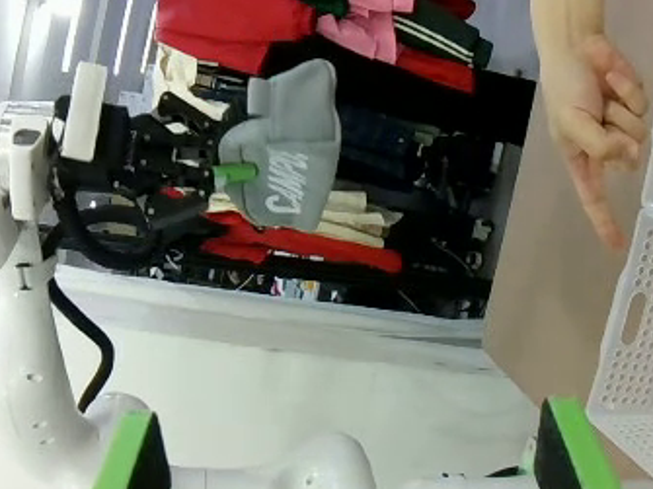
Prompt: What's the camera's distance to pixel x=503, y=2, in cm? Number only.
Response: 336.4

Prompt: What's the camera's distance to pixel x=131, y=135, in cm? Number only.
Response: 60.2

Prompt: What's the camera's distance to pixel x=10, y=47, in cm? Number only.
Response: 356.7

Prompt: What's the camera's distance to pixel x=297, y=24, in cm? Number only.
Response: 176.3

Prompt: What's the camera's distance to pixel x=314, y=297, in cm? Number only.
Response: 259.3

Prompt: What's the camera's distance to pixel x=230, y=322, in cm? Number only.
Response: 211.1

